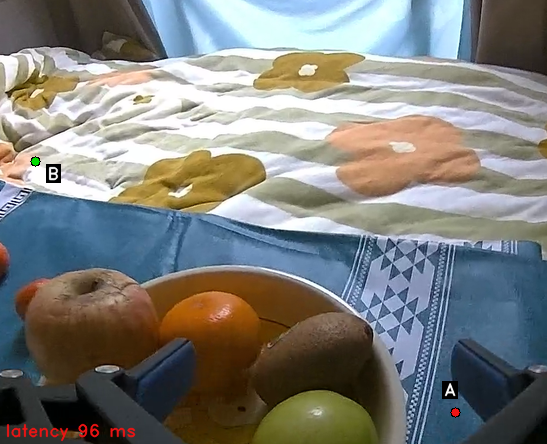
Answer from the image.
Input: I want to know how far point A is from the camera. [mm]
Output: 203 millimeters.
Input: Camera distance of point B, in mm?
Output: 1022 millimeters.
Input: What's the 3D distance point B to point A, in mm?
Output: 1119 millimeters.
